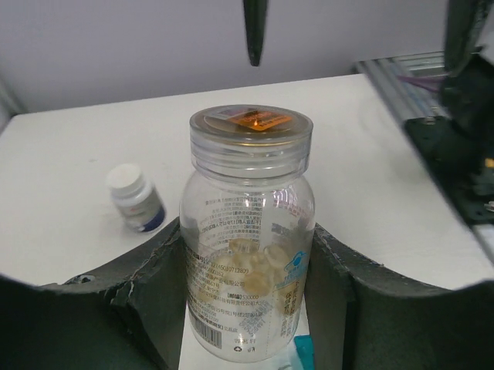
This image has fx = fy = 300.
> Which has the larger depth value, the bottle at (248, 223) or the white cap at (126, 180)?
the white cap
